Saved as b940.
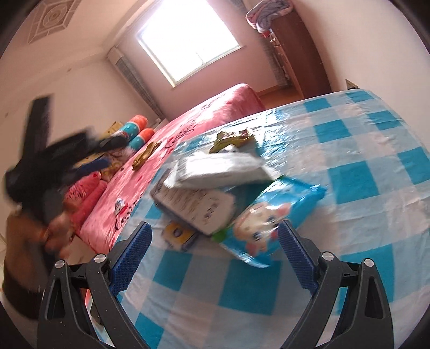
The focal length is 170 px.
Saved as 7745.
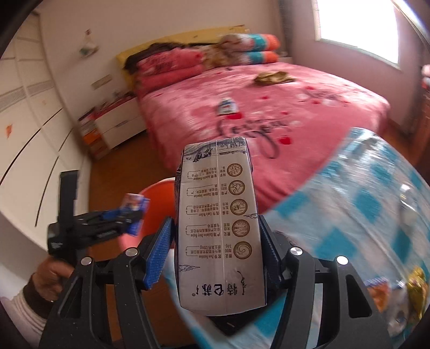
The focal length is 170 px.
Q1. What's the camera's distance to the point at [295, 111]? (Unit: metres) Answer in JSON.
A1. {"result_m": 0.6}

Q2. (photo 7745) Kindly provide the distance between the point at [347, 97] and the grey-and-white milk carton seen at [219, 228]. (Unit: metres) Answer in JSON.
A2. {"result_m": 1.1}

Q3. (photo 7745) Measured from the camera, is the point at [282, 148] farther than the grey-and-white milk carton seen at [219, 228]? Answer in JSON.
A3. {"result": true}

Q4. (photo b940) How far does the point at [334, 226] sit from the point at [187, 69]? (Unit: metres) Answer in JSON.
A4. {"result_m": 3.1}

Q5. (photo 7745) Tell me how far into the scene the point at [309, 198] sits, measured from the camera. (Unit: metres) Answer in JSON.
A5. {"result_m": 0.2}

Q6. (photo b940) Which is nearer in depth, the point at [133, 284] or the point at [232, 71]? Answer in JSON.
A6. {"result": "point at [133, 284]"}

